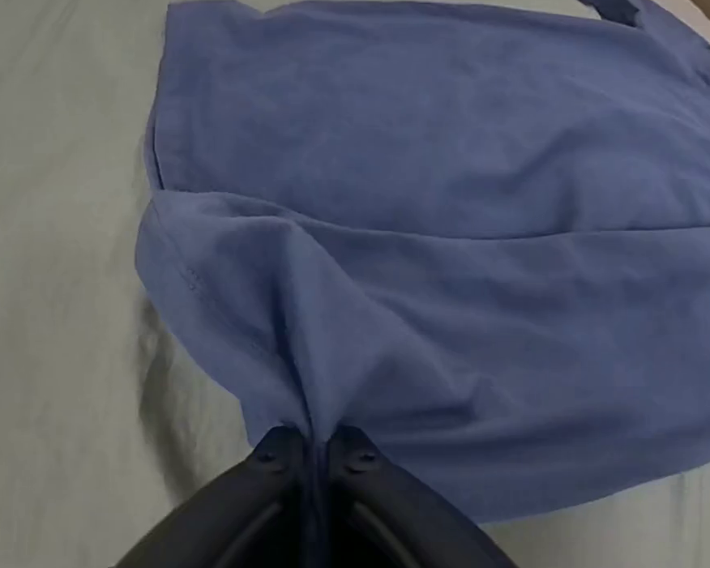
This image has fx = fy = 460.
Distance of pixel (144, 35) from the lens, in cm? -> approx. 26.5cm
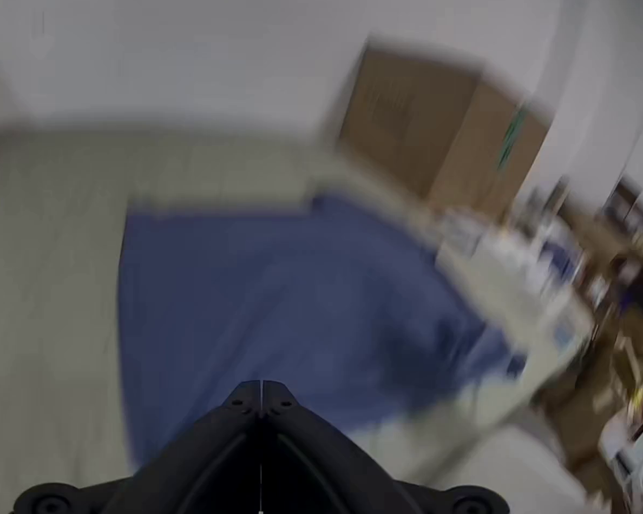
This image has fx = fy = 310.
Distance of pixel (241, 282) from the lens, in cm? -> approx. 39.8cm
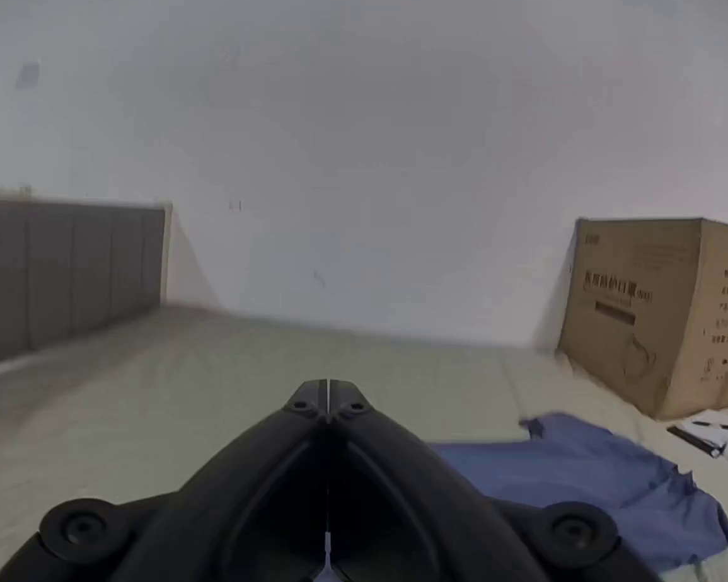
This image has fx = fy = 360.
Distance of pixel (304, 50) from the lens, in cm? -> approx. 107.6cm
